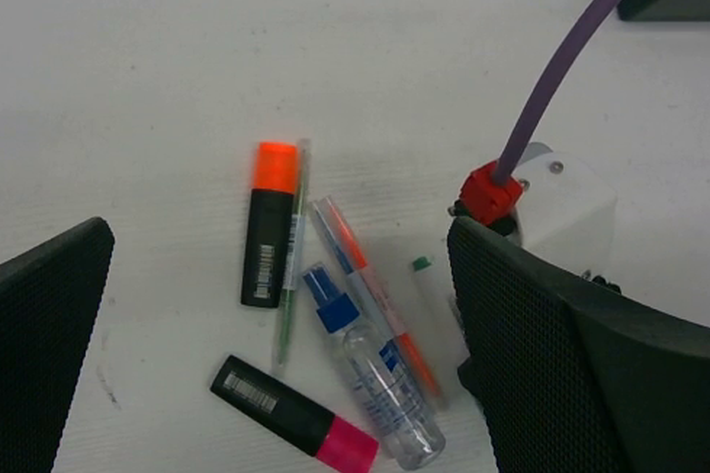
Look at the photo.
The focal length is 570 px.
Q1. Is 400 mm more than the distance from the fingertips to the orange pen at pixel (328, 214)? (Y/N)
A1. Y

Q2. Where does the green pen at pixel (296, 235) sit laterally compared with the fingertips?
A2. 5 mm to the right

